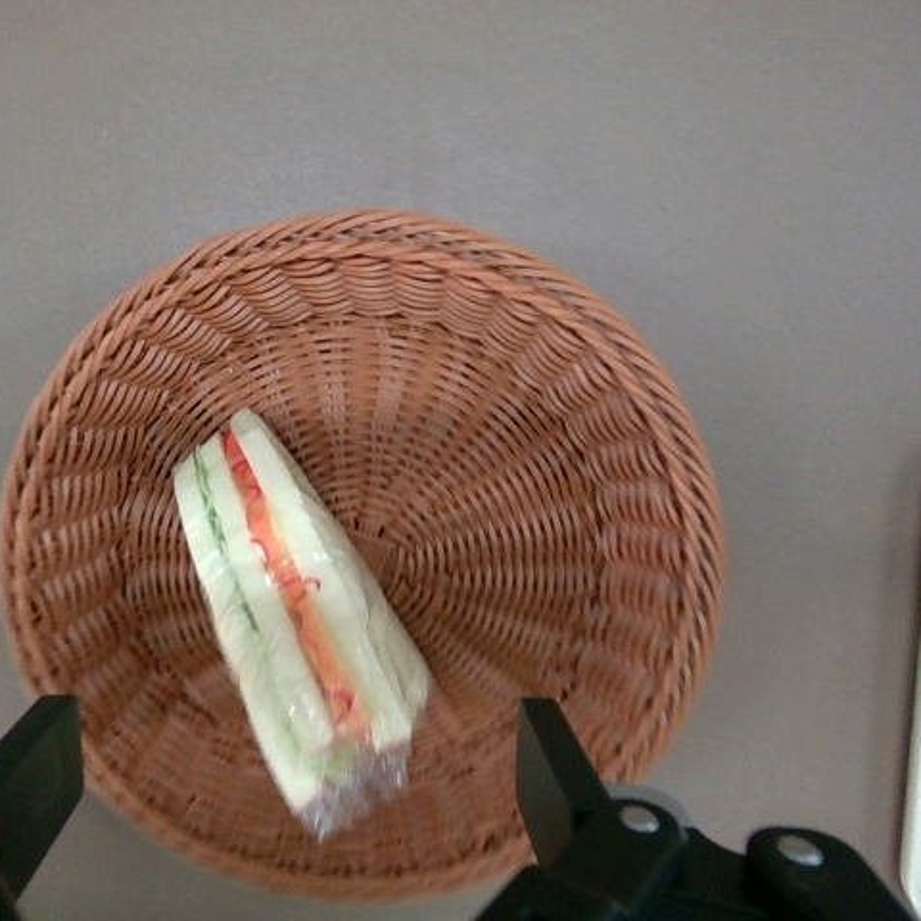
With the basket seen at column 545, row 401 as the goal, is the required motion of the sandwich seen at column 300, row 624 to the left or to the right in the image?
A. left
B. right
B
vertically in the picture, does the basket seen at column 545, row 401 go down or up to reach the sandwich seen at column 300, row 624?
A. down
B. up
A
